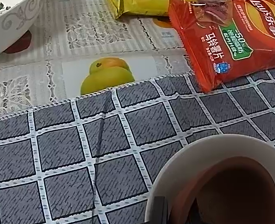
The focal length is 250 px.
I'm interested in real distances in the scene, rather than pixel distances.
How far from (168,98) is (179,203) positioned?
5.61 inches

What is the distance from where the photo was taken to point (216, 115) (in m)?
0.236

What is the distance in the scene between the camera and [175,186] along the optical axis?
13.6 cm

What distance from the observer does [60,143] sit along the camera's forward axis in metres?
0.199

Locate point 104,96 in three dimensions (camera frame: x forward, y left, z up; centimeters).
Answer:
(22.8, 3.1, 1.4)

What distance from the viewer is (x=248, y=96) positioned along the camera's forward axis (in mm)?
263

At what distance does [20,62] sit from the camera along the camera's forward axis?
255 millimetres

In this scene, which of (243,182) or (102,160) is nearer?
(243,182)

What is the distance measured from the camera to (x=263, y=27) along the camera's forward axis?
10.17 inches

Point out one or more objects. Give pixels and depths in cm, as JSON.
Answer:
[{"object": "brown bowl", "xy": [242, 212], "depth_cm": 11.4}]

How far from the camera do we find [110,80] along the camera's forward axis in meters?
0.242

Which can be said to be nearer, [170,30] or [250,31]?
[250,31]

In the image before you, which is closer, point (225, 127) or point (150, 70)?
point (225, 127)

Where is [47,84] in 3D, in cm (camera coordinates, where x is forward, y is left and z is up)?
(23.3, 8.9, 2.8)

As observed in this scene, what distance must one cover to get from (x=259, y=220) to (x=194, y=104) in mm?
144

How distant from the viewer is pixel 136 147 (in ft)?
0.671

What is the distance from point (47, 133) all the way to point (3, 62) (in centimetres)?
11.9
